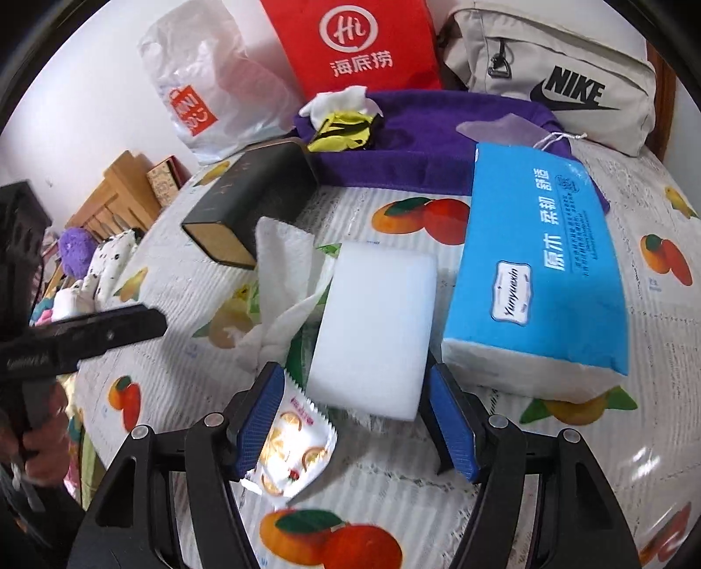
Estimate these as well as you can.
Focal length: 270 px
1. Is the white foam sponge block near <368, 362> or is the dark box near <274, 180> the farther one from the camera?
The dark box lies farther out.
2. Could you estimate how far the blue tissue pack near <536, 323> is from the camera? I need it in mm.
It's about 85 millimeters away.
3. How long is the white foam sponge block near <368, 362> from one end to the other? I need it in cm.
close to 7.8 centimeters
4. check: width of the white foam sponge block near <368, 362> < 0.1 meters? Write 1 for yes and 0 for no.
1
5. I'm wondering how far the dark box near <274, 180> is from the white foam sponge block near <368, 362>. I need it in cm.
Just about 17.3 centimeters.
